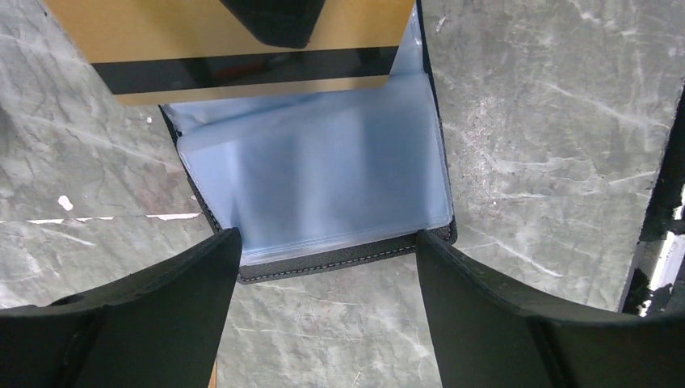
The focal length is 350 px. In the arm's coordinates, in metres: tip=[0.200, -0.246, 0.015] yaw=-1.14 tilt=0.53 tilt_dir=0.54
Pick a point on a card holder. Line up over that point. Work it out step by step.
Card holder: pixel (315, 166)
Where the gripper would land: (327, 237)
Offset right in the picture ≈ -0.004 m
Offset up in the picture ≈ 0.033 m
Picture right, in the arm's axes = (cos(yaw), sin(yaw)) = (cos(-1.14), sin(-1.14)) = (0.418, -0.909)
Picture up, in the arm's axes = (-sin(yaw), cos(yaw)) = (0.909, 0.418)
Move = offset right × picture right + offset up × picture up = -0.004 × (0.418, -0.909) + 0.033 × (0.909, 0.418) = (0.028, 0.017) m
Target = tip + move = (0.200, -0.246) + (0.028, 0.017) = (0.228, -0.229) m
Distance to move = √(0.028² + 0.017²) = 0.033 m
Lined up to begin with (within 0.02 m)? 0.033 ≥ 0.02, so no
